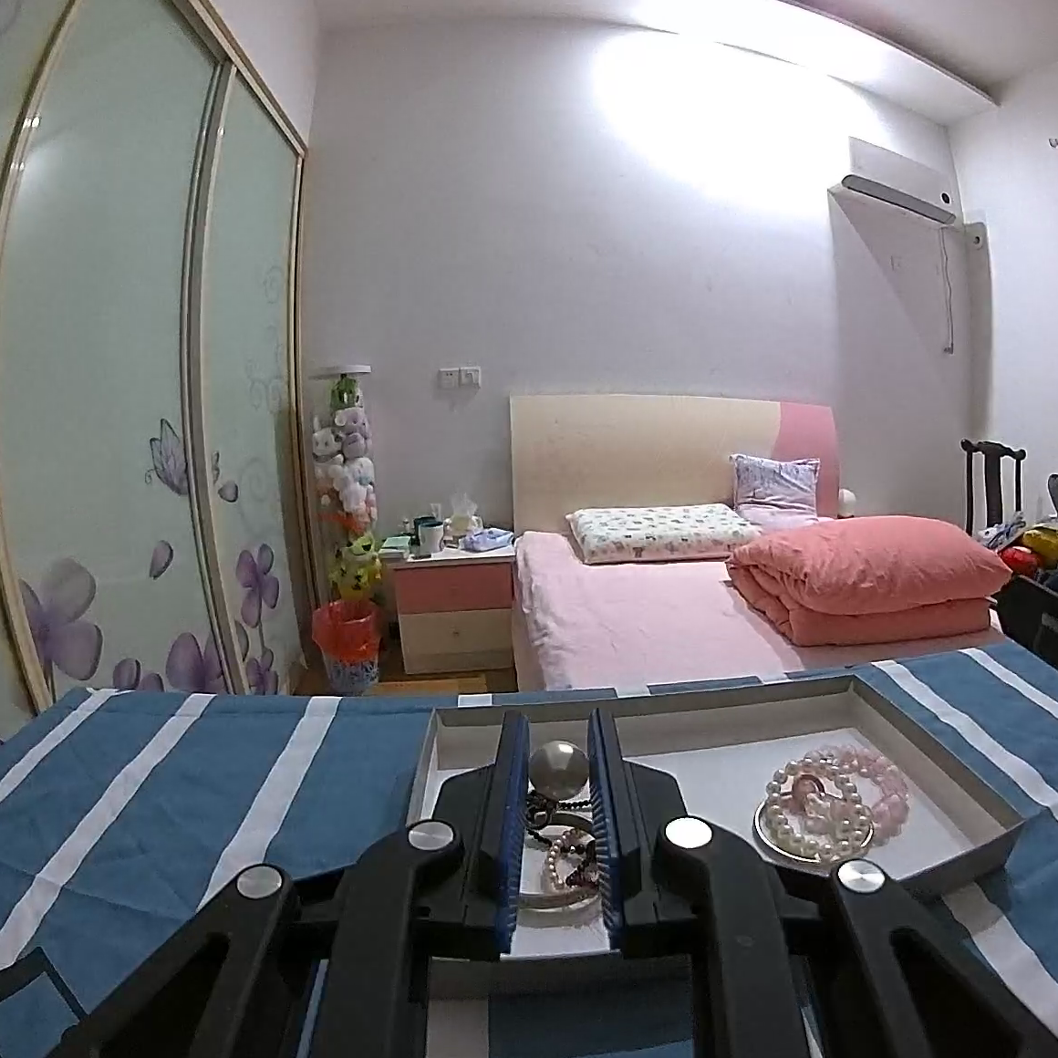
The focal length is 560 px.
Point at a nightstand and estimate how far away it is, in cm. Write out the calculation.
Location: (451, 599)
Edges: (449, 549), (457, 670)
Apparent span = sqrt((457 - 449)^2 + (670 - 549)^2) = 121 px
True span ≈ 45.7 cm
Distance from the camera = focal length * true span / apparent span = 560 * 45.7 / 121 = 211.5 cm
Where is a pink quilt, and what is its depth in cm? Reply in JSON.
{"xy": [597, 624], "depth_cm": 139.7}
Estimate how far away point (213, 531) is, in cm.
134.2
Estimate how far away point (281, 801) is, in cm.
31.0
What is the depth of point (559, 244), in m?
2.015
